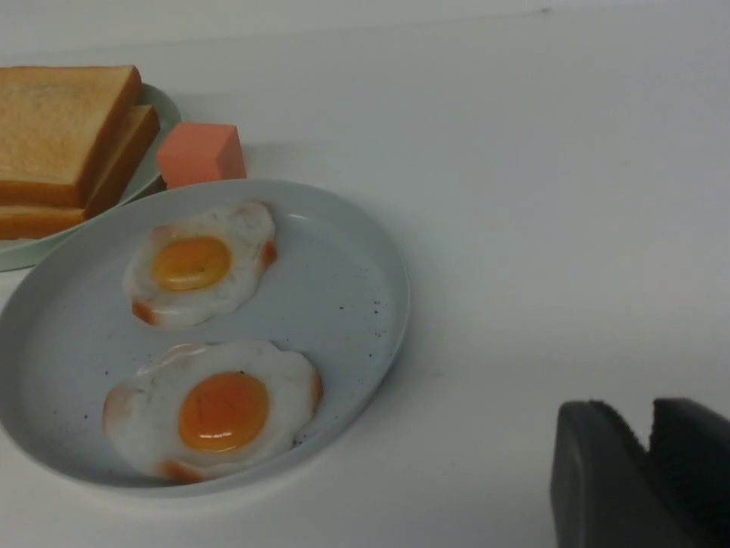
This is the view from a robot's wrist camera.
Quick one: depth of the spot at pixel (454, 106)? Answer: 0.461 meters
Which sits further from the lens, the spot at pixel (107, 390) or the spot at pixel (371, 501)? Answer: the spot at pixel (107, 390)
Determine whether the spot at pixel (185, 27) or the spot at pixel (653, 232) is closer to the camera. Answer: the spot at pixel (653, 232)
What depth does the camera see the spot at pixel (688, 225) at? Answer: 0.356 meters
What's the distance to the spot at pixel (539, 243) from the camera position? Answer: 0.355 meters
Let me check the distance from the spot at pixel (653, 232) to the spot at pixel (107, 390). Answer: 0.274 meters
